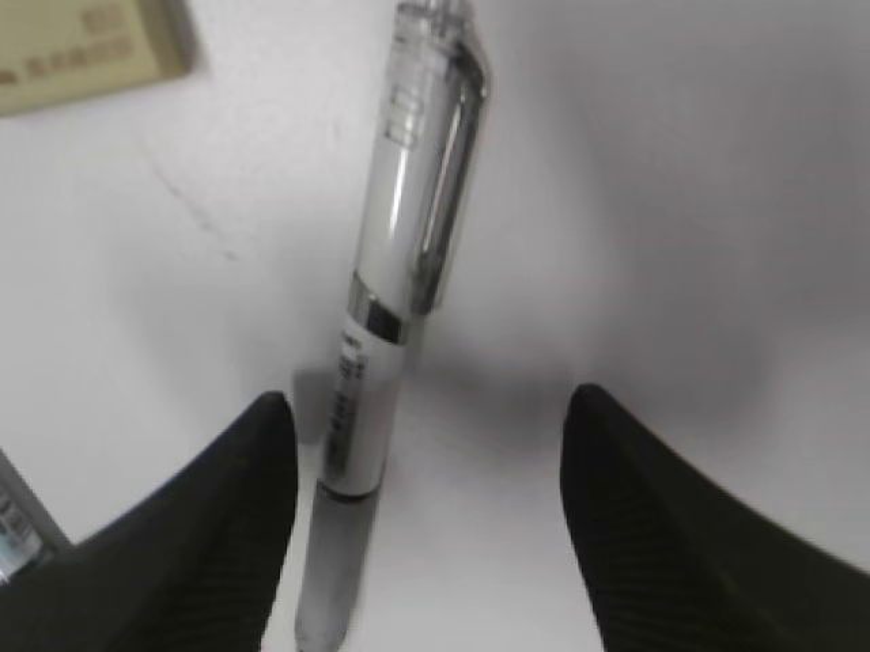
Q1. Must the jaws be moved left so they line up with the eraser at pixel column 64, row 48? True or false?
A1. true

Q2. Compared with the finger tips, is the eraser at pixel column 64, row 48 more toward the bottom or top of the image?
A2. top

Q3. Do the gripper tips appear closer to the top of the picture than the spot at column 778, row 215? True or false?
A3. false

